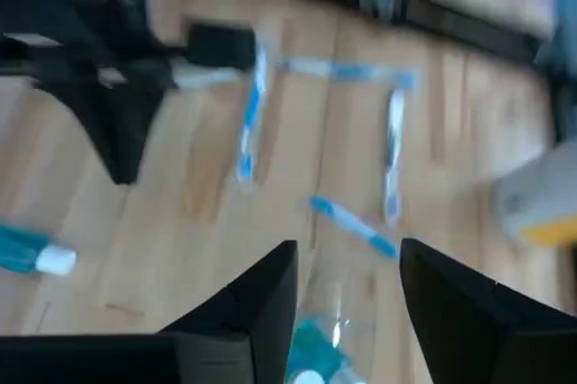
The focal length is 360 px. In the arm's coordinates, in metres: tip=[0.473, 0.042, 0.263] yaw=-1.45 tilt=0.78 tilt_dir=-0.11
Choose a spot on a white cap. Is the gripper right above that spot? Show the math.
White cap: at (55, 262)
Going straight down, the gripper lands at: (270, 319)
Offset right in the image ≈ -0.185 m
Offset up in the image ≈ 0.040 m
Image right, in the arm's axes = (cos(yaw), sin(yaw)) = (cos(-1.45), sin(-1.45)) = (0.121, -0.993)
Image up, in the arm's axes = (-sin(yaw), cos(yaw)) = (0.993, 0.121)
Move = offset right × image right + offset up × image up = -0.185 × (0.121, -0.993) + 0.040 × (0.993, 0.121) = (0.017, 0.189) m
Goal = tip + move = (0.473, 0.042) + (0.017, 0.189) = (0.490, 0.231) m
Distance to move = √(0.017² + 0.189²) = 0.190 m
Lined up (within 0.02 m)? 0.190 ≥ 0.02, so no
